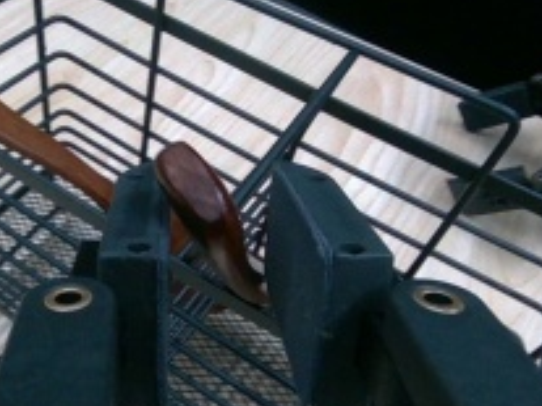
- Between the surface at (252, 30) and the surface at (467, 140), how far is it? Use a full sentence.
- The actual distance between the surface at (467, 140) and the surface at (252, 30) is close to 17.0 cm.
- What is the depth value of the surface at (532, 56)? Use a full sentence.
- The camera is separated from the surface at (532, 56) by 125.8 cm.
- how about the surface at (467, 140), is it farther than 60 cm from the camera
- no
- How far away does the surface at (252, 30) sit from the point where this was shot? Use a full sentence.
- The camera sees the surface at (252, 30) at a depth of 43.2 cm.
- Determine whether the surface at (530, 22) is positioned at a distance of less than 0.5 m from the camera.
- no
